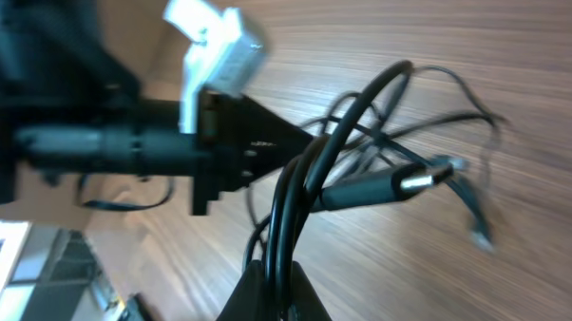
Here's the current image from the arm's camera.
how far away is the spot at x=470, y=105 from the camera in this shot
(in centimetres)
About 35.2 centimetres.
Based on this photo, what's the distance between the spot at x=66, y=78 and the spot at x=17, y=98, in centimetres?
Approximately 3.0 centimetres.
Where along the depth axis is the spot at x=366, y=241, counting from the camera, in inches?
It's roughly 15.2 inches from the lens.
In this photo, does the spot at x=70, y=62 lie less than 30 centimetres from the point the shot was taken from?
yes
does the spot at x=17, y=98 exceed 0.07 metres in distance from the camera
yes
